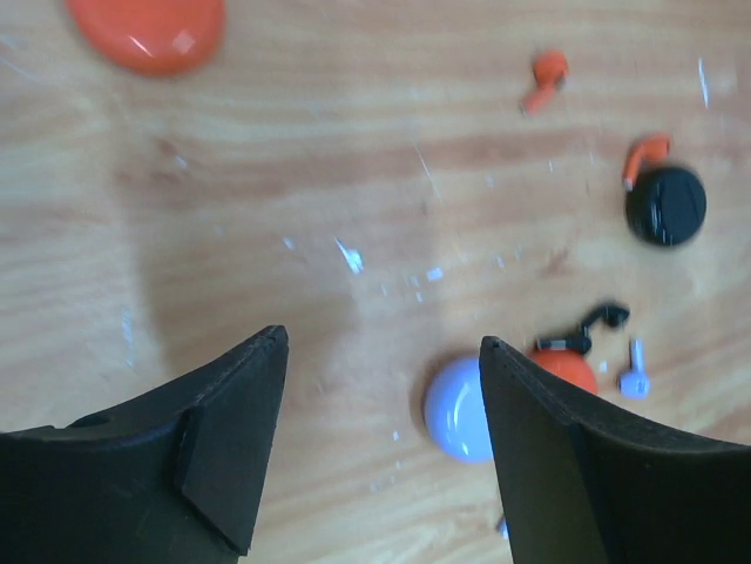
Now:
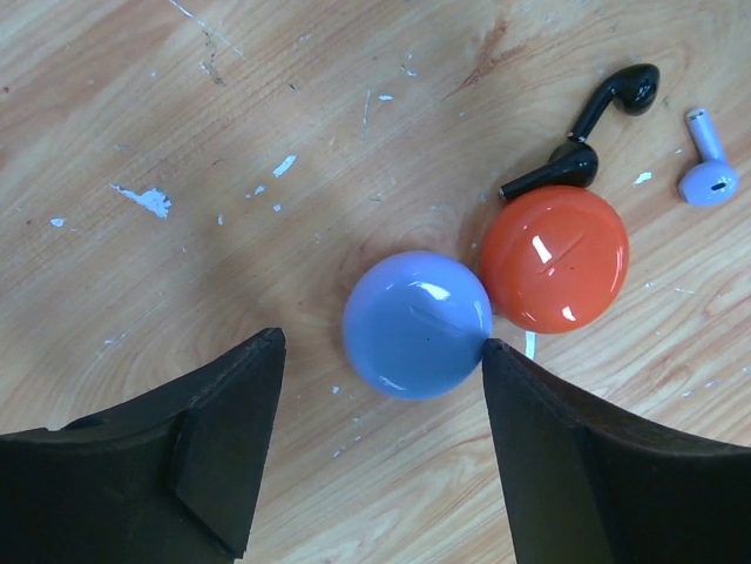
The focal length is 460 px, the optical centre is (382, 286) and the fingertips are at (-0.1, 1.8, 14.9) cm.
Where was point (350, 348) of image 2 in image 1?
[429, 409]
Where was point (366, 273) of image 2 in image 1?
[452, 362]
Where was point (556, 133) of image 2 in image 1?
[572, 321]
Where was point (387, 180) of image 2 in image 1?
[482, 309]
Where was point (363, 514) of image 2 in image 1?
[367, 548]
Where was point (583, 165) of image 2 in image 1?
[586, 344]
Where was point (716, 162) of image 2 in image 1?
[639, 372]
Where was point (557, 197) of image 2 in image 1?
[573, 357]
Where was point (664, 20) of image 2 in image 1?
[633, 286]
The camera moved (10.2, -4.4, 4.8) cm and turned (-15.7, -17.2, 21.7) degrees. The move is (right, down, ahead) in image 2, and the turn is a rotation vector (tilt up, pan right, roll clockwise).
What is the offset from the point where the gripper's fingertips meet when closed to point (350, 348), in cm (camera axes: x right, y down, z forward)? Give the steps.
Same point in image 1: (429, 409)
Lens distortion: small
Without the rotation = (429, 409) rotated by (15.7, 17.2, -21.7) degrees = (593, 233)
Parallax in x = 593 − 350 = 243 px
Pixels from centre = 593 − 382 = 211 px
Depth = (focal length × move right − pixels from centre × move ahead) ÷ parallax = (460 × 10.2 − 211 × 4.8) ÷ 243 = (4692 − 1012.8) ÷ 243 = 3679.2 ÷ 243 = 15.1 cm
Right of the camera = (x − centre x) × depth ÷ focal length = (350 − 382) × 15.1 ÷ 460 = -1.1 cm
Down from the camera = (y − centre y) × depth ÷ focal length = (348 − 286) × 15.1 ÷ 460 = 2.0 cm
From the fingertips = (right, down, depth) − fingertips = (-1.1, 2.0, 15.1) − (-0.1, 1.8, 14.9) = (-1.0, 0.2, 0.2) cm
If I closed now, would that point be between the fingertips? yes
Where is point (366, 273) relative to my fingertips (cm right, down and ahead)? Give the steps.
Same point in image 1: (452, 362)
Lens distortion: small
Without the rotation = (452, 362) rotated by (15.7, 17.2, -21.7) degrees = (604, 176)
Parallax in x = 604 − 366 = 238 px
Pixels from centre = 604 − 382 = 222 px
Depth = (focal length × move right − pixels from centre × move ahead) ÷ parallax = (460 × 10.2 − 222 × 4.8) ÷ 238 = (4692 − 1065.6) ÷ 238 = 3626.4 ÷ 238 = 15.2 cm
Right of the camera = (x − centre x) × depth ÷ focal length = (366 − 382) × 15.2 ÷ 460 = -0.5 cm
Down from the camera = (y − centre y) × depth ÷ focal length = (273 − 286) × 15.2 ÷ 460 = -0.4 cm
From the fingertips = (right, down, depth) − fingertips = (-0.5, -0.4, 15.2) − (-0.1, 1.8, 14.9) = (-0.4, -2.2, 0.3) cm
If I closed now, would that point be between the fingertips? no
